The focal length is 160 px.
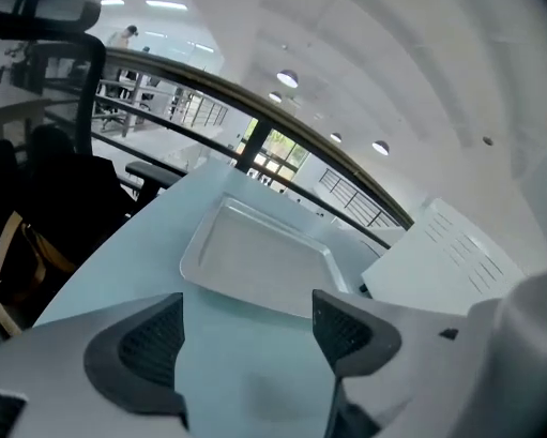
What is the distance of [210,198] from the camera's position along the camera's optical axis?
308 mm

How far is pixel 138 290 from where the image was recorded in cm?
11.7

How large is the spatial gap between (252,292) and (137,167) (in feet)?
1.668

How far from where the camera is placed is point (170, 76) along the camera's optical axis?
1.317ft

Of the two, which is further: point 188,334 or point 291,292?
point 291,292

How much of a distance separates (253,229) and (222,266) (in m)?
0.119

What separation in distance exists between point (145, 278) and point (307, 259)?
29.2 centimetres

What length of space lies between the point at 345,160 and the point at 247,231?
56.8 cm

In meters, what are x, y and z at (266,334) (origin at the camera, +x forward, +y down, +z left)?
(0.164, 0.133, 0.005)

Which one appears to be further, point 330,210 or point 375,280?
point 330,210

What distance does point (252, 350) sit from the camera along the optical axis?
0.140 metres

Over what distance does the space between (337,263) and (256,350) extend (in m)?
0.329

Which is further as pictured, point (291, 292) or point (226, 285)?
point (291, 292)

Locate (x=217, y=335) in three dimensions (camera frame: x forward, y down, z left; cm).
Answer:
(13.4, 11.7, 5.2)

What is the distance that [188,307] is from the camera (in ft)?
0.452

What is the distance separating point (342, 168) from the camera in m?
0.667

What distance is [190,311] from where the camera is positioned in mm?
136

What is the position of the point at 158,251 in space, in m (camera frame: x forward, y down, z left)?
(0.162, 0.039, 0.135)

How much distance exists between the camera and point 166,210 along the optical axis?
0.215m

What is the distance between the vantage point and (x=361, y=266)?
0.501m

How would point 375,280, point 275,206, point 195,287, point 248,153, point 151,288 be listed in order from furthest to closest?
1. point 248,153
2. point 275,206
3. point 375,280
4. point 195,287
5. point 151,288

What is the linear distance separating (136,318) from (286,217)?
423 mm

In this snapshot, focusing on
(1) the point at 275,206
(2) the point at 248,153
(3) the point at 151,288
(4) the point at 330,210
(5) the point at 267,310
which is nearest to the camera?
(3) the point at 151,288
